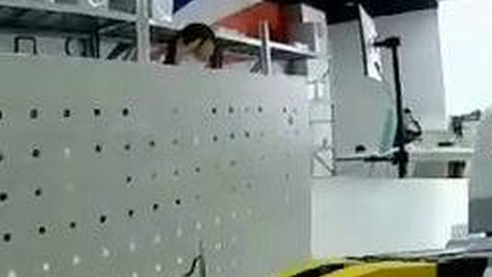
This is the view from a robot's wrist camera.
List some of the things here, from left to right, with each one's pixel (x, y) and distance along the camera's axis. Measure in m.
- white box: [293, 12], 4.732 m
- white box: [311, 34], 4.587 m
- white desk: [417, 153], 3.276 m

